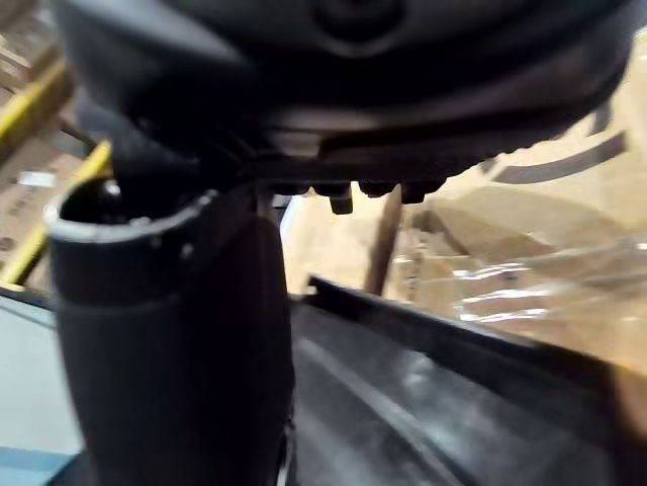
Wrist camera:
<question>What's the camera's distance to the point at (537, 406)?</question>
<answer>82 millimeters</answer>
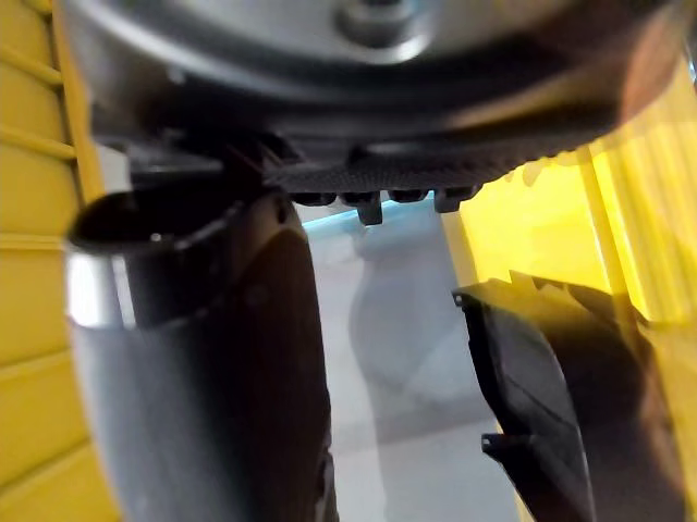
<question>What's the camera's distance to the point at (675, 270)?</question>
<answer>103 millimeters</answer>
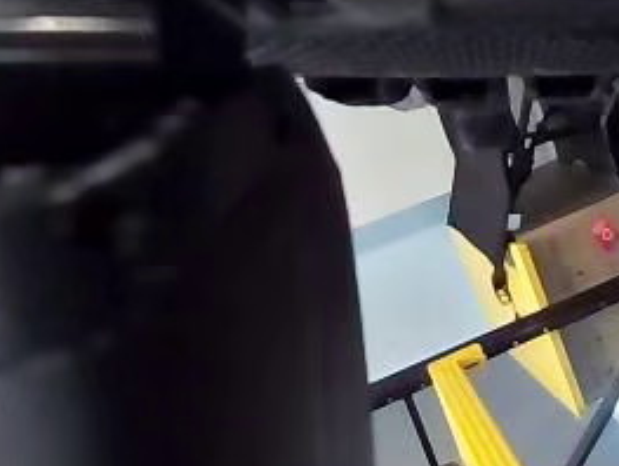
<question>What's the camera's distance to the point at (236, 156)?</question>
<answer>54 millimeters</answer>
